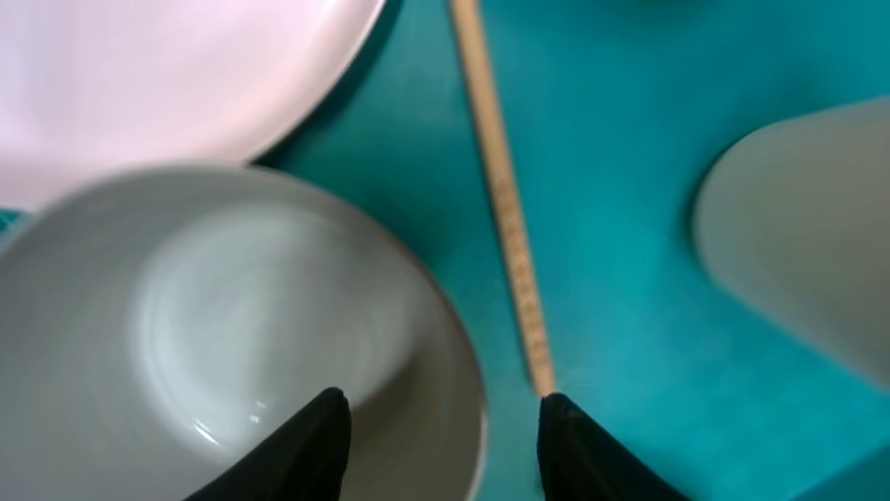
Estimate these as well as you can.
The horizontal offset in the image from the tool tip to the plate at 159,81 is 8.1 cm to the left.
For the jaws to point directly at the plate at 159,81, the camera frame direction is up.
